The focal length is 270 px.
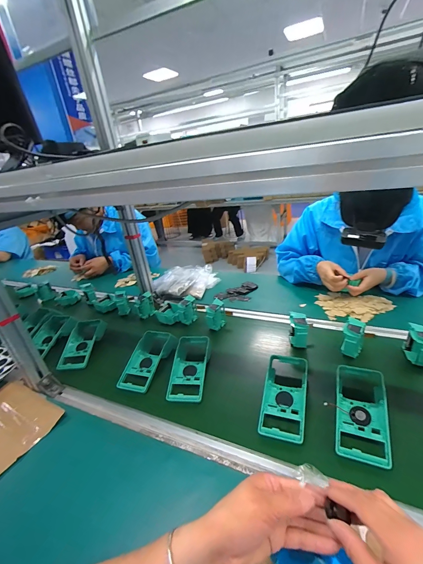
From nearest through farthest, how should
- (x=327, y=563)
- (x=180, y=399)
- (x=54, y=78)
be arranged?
(x=327, y=563)
(x=180, y=399)
(x=54, y=78)

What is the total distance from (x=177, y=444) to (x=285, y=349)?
14.08 inches

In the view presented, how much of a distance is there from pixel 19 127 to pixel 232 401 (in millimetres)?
781

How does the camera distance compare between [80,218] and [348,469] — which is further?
[80,218]

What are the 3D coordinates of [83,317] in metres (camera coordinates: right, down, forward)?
(-0.551, 0.156, 1.135)

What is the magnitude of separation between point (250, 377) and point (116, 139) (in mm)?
802

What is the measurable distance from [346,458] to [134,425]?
39.8 cm

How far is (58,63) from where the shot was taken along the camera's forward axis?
6.845 feet

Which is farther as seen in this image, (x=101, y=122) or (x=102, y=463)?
(x=101, y=122)

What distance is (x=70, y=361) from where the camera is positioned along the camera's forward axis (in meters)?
0.776

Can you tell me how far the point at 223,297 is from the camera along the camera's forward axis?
3.268 ft

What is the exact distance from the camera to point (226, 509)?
0.860 ft

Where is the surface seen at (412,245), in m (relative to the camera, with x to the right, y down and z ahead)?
(0.656, -0.118, 0.867)

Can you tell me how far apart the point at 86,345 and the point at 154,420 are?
36.7 centimetres

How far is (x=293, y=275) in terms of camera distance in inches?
39.85

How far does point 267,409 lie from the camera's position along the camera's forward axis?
20.25 inches

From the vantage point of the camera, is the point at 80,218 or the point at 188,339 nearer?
the point at 188,339

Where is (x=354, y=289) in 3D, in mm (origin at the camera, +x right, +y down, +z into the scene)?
(455, 26, 847)

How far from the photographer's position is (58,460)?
50.8 centimetres

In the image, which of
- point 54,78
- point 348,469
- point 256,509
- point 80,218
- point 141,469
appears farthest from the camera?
point 54,78

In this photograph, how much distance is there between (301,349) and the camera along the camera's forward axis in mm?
694

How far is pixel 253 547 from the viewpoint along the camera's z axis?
247mm

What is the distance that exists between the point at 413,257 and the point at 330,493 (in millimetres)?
874
